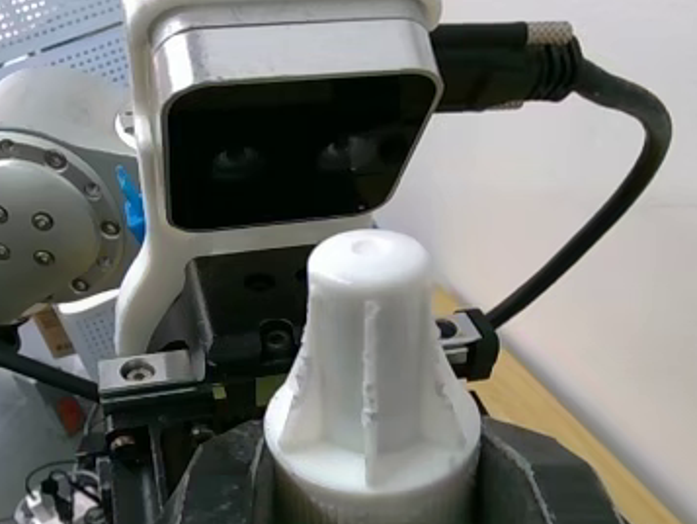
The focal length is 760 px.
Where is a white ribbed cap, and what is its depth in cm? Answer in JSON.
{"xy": [369, 425], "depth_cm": 8.3}
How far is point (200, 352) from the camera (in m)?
0.146
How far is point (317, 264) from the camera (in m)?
0.083
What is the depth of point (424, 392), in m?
0.085
